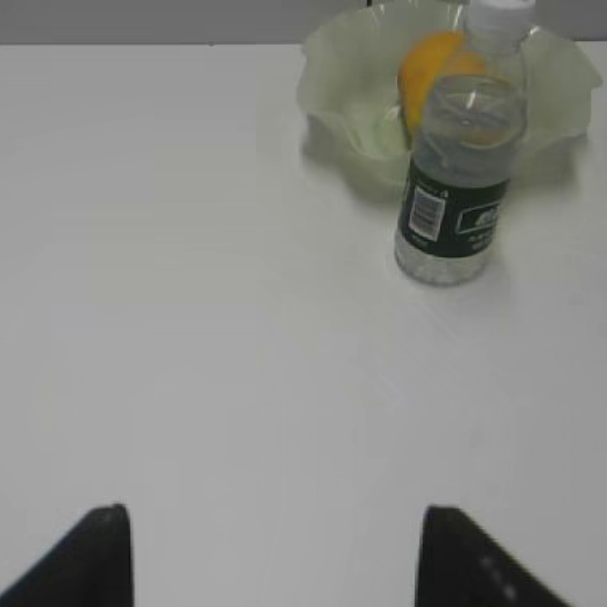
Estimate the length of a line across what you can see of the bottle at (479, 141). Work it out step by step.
Real size ≈ 5.3 cm
Edges: (420, 124), (517, 152)
Size in the image = √((517 - 420)² + (152 - 124)²) = 101 px
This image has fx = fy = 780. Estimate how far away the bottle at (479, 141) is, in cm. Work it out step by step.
Depth = focal length · real size / size in the image = 780 · 5.3 / 101 = 40.9 cm
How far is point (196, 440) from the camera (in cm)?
40.9
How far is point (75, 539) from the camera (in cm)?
10.5
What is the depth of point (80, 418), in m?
0.420
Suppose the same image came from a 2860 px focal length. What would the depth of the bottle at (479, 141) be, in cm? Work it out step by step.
Depth = focal length · real size / size in the image = 2860 · 5.3 / 101 = 150.1 cm
